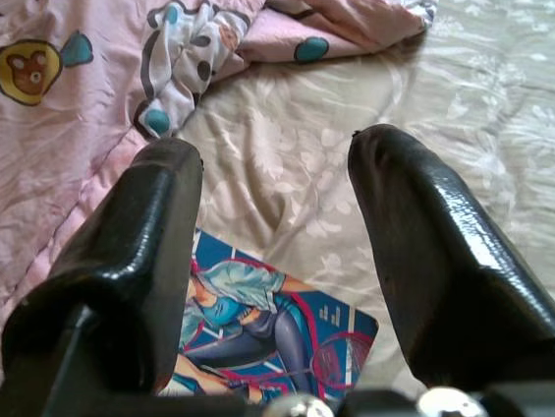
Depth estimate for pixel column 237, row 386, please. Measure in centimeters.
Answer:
Around 30.5cm.
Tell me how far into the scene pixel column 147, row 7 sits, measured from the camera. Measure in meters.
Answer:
Around 0.454m.
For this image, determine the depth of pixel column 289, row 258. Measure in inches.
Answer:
Around 14.8in.
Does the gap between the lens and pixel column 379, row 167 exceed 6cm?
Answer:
Yes.
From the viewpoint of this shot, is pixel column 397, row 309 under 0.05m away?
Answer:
No.
